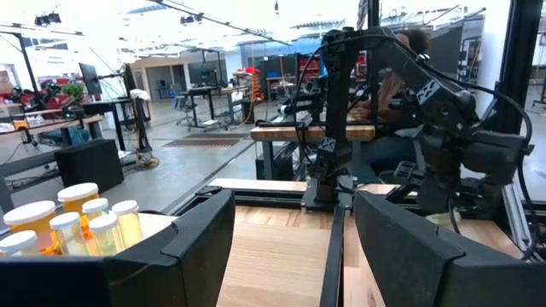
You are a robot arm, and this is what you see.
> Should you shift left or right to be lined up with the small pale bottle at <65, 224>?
left
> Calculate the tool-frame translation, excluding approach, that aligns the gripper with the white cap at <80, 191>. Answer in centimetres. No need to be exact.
27 centimetres to the left; 11 centimetres down
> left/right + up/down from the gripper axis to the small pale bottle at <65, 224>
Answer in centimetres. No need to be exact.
23 centimetres to the left; 11 centimetres down
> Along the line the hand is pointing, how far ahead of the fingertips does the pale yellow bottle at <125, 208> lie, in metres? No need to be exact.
0.18 metres
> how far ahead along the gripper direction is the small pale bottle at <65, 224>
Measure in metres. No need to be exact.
0.15 metres
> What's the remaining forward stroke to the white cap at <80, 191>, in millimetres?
226 millimetres
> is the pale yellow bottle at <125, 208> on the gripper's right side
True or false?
false
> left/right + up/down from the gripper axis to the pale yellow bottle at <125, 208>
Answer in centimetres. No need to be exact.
18 centimetres to the left; 11 centimetres down
